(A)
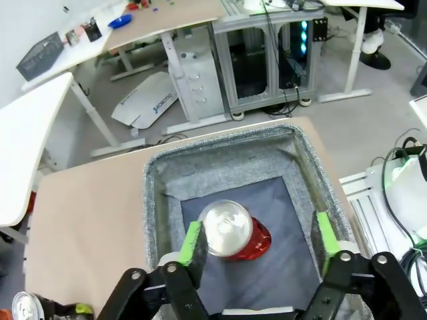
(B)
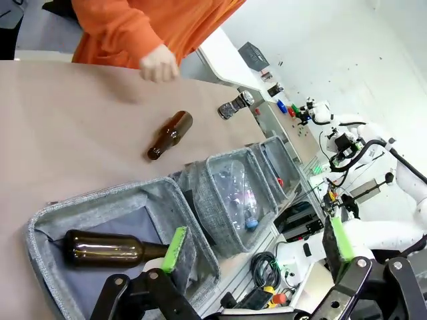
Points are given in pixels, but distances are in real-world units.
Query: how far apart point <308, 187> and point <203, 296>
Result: Roughly 67.9 inches
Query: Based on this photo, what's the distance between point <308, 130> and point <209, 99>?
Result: Roughly 83.3 inches
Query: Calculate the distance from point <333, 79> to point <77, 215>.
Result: Roughly 134.8 inches
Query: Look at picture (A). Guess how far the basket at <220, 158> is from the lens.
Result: Roughly 14.1 inches
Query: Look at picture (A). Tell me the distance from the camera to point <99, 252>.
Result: Roughly 13.6 inches
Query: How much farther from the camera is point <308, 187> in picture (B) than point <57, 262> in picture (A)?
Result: 60.9 inches
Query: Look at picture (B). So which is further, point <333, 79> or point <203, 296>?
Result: Point <333, 79>
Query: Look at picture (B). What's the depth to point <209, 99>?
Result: Roughly 35.2 inches
